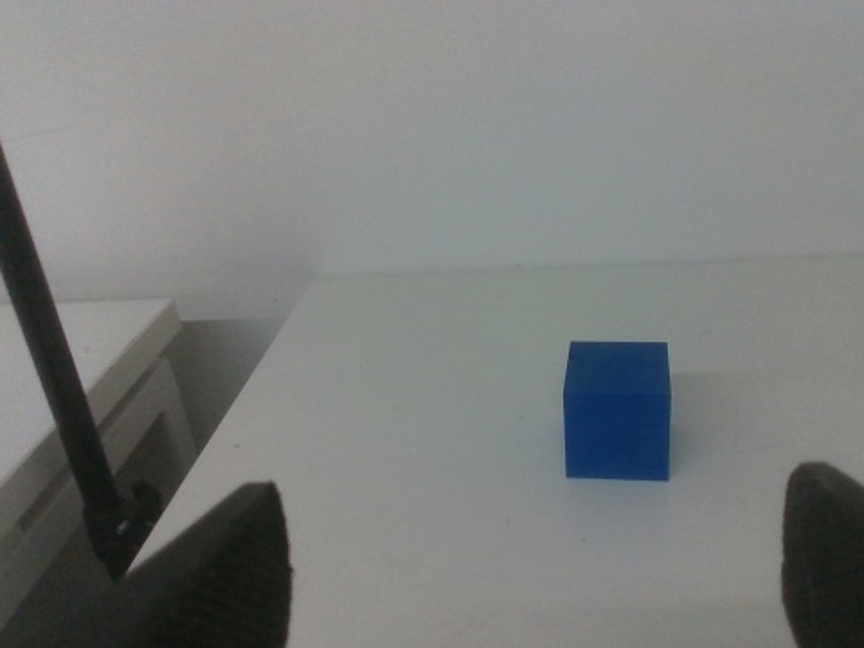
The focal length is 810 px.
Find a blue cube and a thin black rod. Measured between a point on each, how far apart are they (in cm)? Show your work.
Blue cube: pixel (620, 413), depth ≈ 38.9 cm
Thin black rod: pixel (31, 308), depth ≈ 41.2 cm
Offset in the image plane ≈ 29.8 cm
Depth offset = 41.2 − 38.9 = 2.3 cm
Distance = √(offset in the image plane² + depth offset²) = √(29.8² + 2.3²) = 29.9 cm
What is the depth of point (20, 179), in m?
0.640
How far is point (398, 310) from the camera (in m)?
0.612
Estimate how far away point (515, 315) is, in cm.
58.6
